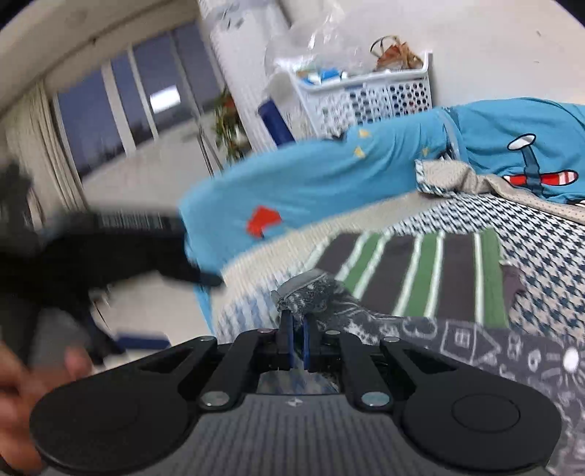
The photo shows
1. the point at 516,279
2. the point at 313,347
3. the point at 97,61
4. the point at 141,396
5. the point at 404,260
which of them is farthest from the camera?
the point at 97,61

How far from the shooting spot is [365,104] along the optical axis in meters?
0.532

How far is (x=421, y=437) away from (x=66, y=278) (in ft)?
0.543

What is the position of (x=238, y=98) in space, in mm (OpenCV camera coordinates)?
(-269, -765, 1167)

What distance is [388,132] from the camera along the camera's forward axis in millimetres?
452

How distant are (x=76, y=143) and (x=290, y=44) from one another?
2.834 metres

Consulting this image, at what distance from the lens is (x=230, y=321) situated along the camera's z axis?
0.356 meters

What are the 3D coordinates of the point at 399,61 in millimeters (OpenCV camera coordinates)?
(290, -526, 565)

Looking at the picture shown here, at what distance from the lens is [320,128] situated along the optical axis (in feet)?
1.757

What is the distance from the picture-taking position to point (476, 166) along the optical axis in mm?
451

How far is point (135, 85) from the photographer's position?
6.508 ft

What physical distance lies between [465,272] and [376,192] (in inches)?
10.57

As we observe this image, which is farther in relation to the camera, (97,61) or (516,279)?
(97,61)

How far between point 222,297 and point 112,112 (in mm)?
2786

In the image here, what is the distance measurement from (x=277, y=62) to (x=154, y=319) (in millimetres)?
1377

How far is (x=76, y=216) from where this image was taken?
0.103 meters

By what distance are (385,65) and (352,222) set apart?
55.4 centimetres

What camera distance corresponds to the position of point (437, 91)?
0.570 meters

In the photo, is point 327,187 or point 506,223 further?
point 327,187

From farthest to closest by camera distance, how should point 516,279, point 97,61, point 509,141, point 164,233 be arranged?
point 97,61 → point 509,141 → point 516,279 → point 164,233

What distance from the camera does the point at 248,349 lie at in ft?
0.266

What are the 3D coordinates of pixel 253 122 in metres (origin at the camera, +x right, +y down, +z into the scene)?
(-0.188, -0.629, 1.186)
